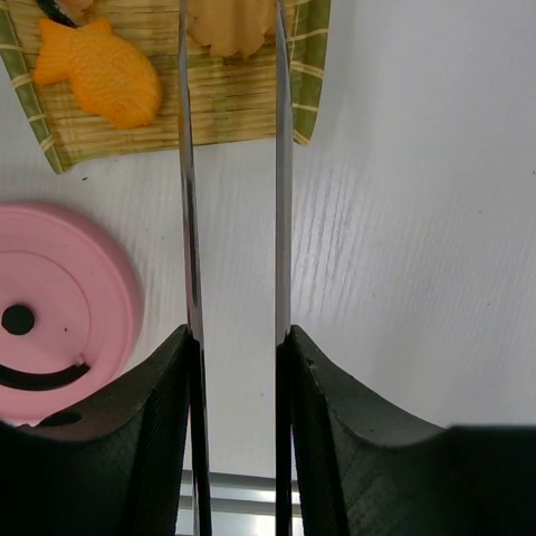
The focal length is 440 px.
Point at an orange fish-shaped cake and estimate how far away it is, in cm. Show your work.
Position in the image: (114, 80)
Endpoints: (42, 33), (160, 105)
Size in pixels = √((160 − 42)² + (105 − 33)²) = 138 px
True size ≈ 6.1 cm
Depth = focal length × true size / size in pixels = 440 × 6.1 / 138 = 19.4 cm
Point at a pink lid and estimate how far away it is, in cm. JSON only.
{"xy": [20, 312], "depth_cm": 23.1}
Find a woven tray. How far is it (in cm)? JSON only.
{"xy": [231, 89], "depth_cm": 21.0}
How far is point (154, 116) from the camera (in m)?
0.20
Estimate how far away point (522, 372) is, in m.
0.28
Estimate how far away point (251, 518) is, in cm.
29.3
